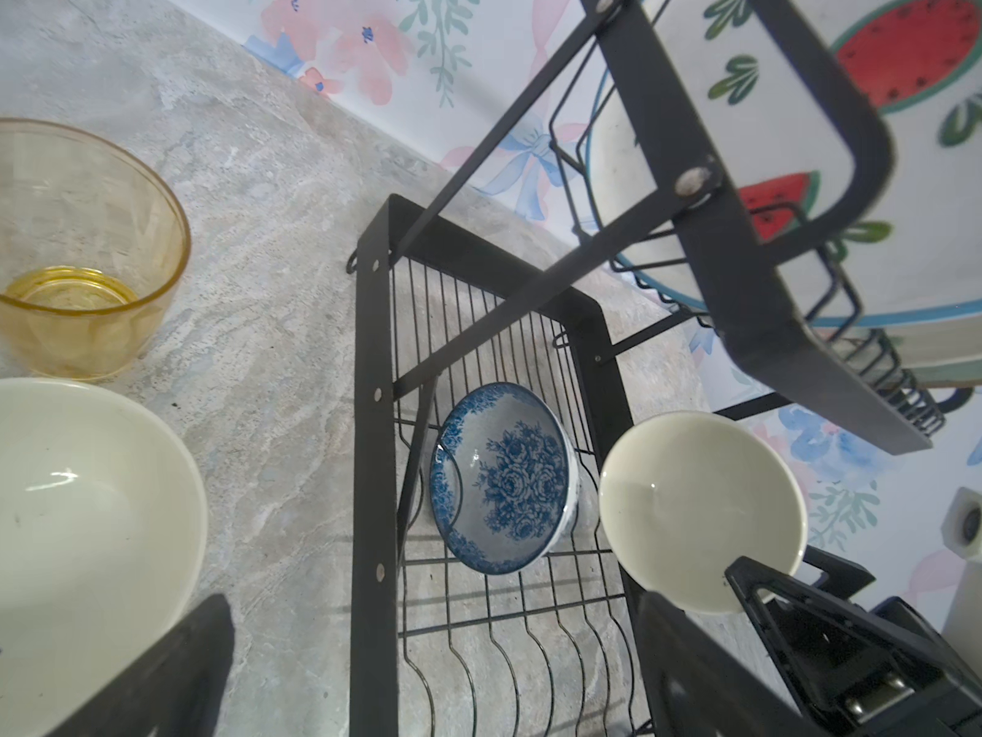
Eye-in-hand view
Q1. Is a small rightward camera yaw a good way to centre the plain white bowl at pixel column 34, row 508?
A1. no

Q2. If the plain white bowl at pixel column 34, row 508 were knocked straight sideways toward the closer of the photo's left and right edges, which edge would it head for, right or left?
A2. left

